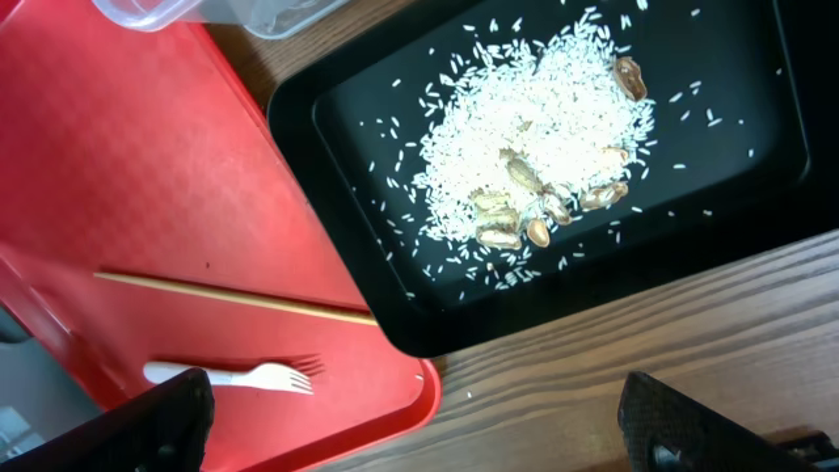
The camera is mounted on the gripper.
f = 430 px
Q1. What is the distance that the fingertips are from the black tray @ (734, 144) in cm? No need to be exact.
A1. 24

